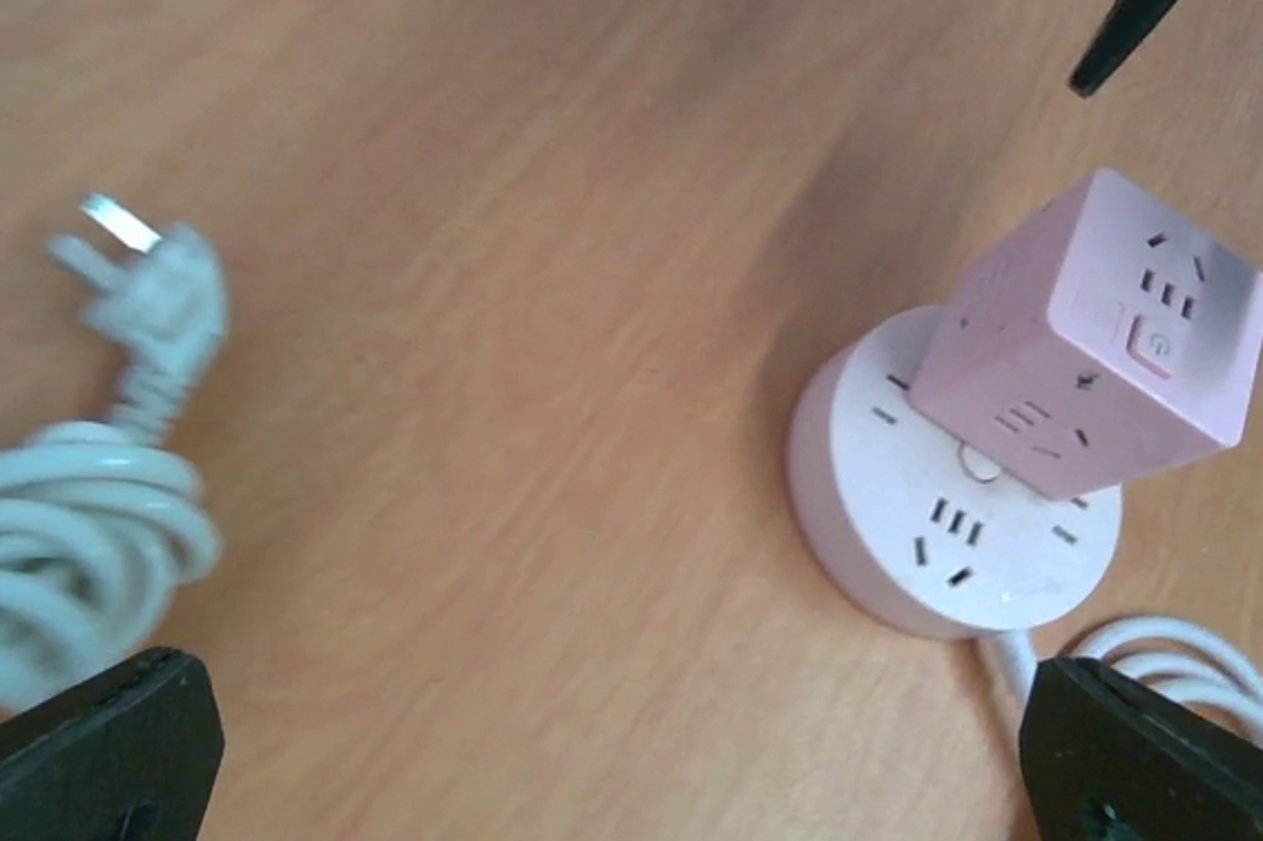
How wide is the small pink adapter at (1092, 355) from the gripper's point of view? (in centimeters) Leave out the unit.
8.0
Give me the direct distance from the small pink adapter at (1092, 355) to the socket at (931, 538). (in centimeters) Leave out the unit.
6.9
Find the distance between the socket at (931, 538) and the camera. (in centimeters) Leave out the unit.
24.8
